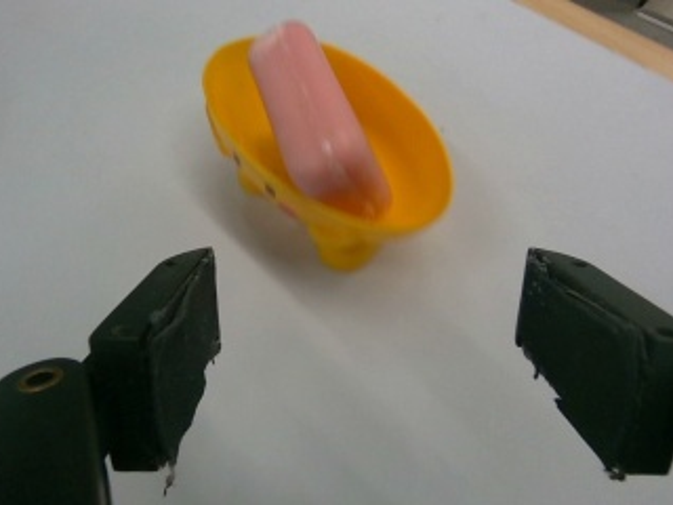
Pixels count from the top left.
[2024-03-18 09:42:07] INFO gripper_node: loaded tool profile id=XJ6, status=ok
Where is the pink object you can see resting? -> In the yellow dish
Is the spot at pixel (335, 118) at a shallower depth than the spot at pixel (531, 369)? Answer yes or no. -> yes
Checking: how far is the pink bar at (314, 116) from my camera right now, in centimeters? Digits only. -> 15.9
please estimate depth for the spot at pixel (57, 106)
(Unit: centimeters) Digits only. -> 26.9
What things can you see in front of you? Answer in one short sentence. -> I see a pink bar, a yellow dish with small feet, a white surface and two dark gripper fingers.
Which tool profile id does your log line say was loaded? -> XJ6
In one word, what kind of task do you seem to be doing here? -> Manipulation
